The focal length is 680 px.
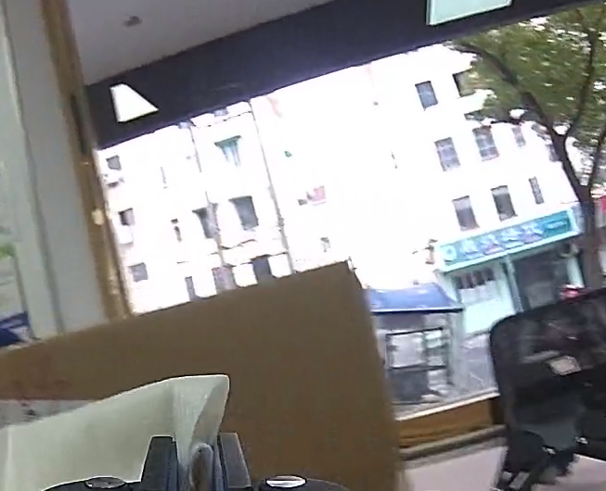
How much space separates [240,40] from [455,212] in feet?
5.01

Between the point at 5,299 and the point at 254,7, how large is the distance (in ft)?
7.76

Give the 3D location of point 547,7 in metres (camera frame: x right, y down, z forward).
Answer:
(1.455, -1.369, 3.686)

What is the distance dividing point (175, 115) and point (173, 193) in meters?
0.44

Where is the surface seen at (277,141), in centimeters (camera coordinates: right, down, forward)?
(-13.6, -59.7, 395.0)

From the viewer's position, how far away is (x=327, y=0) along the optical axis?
3.66 m

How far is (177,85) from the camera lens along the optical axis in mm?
3754

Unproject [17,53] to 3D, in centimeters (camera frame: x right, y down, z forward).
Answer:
(-83.5, -59.1, 189.6)

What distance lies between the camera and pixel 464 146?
3.85 metres

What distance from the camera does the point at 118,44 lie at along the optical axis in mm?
3455

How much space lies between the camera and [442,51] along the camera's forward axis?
12.839 ft

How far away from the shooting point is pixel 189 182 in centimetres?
389.8

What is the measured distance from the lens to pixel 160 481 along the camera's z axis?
0.334 ft

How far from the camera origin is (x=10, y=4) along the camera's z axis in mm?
1928

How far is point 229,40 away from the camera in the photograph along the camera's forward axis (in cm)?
379.2

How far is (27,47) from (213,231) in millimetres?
1975
